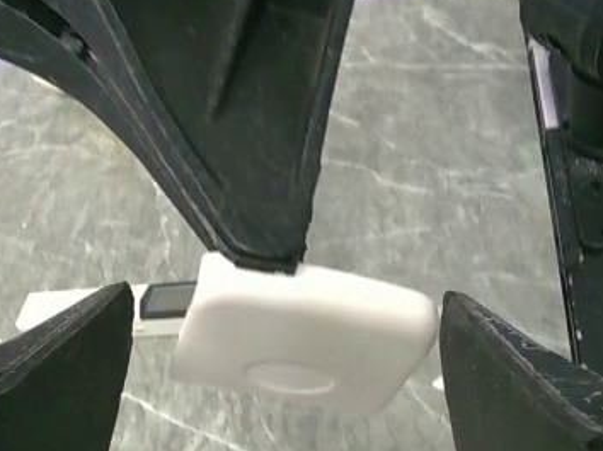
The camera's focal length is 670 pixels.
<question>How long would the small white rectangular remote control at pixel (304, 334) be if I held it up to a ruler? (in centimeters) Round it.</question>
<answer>5 cm</answer>
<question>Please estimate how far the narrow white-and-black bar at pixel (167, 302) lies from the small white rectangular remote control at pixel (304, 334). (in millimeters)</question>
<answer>331 mm</answer>
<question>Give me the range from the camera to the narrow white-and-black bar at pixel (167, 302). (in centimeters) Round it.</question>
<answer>44 cm</answer>
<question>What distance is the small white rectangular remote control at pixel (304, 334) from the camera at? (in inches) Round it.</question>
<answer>5 in</answer>
